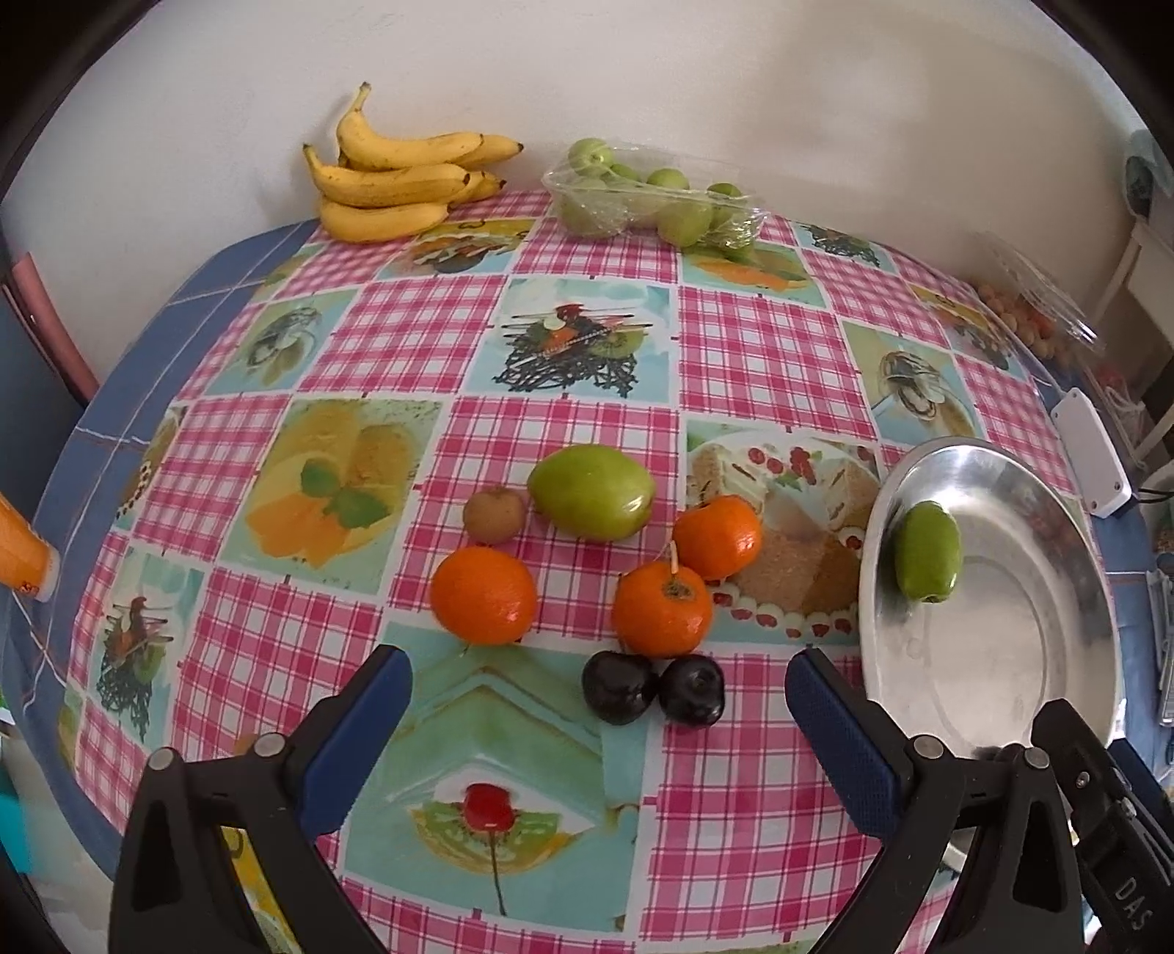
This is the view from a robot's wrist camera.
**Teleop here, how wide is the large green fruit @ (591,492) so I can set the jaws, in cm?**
~5.2 centimetres

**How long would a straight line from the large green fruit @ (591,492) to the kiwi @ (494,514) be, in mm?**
~41 millimetres

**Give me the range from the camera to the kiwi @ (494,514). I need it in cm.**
~17.9 centimetres

